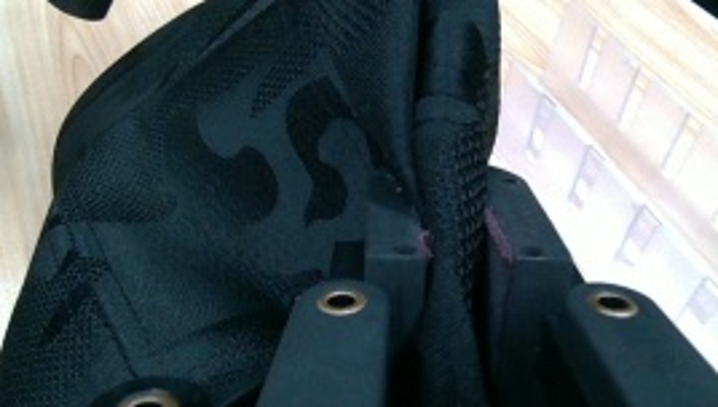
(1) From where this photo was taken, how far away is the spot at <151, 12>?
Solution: From the lens, the spot at <151, 12> is about 42.8 cm away.
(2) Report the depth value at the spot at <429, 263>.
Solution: Relative to the camera, the spot at <429, 263> sits at a depth of 8.5 cm.
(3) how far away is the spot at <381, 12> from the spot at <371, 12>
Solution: The distance of the spot at <371, 12> from the spot at <381, 12> is about 0.4 cm.
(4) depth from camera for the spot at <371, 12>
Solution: In camera coordinates, the spot at <371, 12> has a depth of 11.3 cm.
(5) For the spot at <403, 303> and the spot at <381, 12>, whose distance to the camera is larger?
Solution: Given the spot at <403, 303> and the spot at <381, 12>, the farther one from the lens is the spot at <381, 12>.
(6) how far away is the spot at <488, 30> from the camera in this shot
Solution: From the lens, the spot at <488, 30> is about 11.1 cm away.
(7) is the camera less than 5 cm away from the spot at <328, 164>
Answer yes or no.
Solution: No
